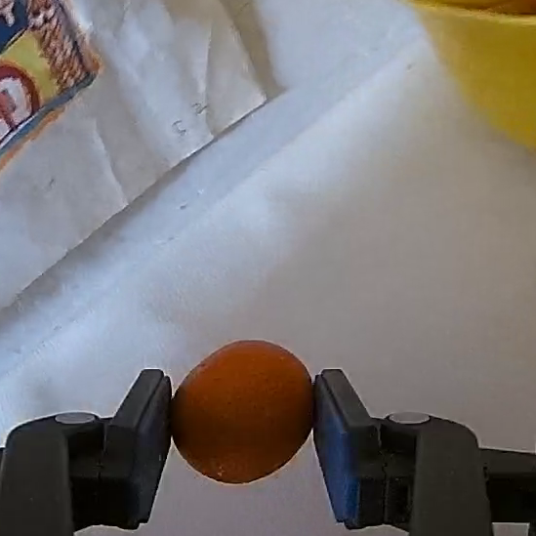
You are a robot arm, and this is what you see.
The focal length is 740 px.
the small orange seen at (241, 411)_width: 3.0 cm
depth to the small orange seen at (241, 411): 13.7 cm
